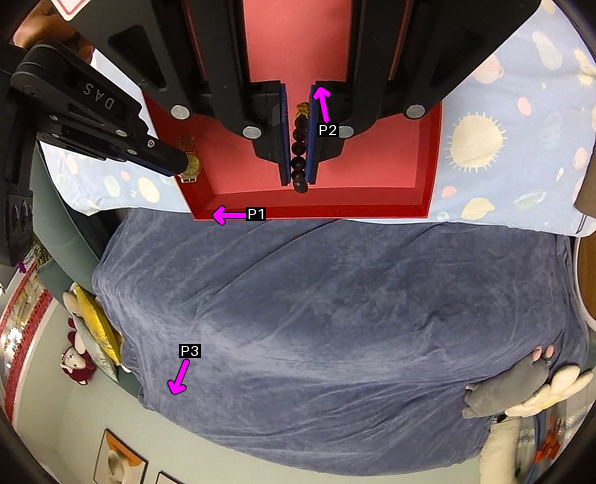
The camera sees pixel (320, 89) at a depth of 7 centimeters.
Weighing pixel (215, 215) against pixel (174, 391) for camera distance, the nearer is pixel (215, 215).
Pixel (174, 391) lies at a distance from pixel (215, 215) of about 124 centimeters.
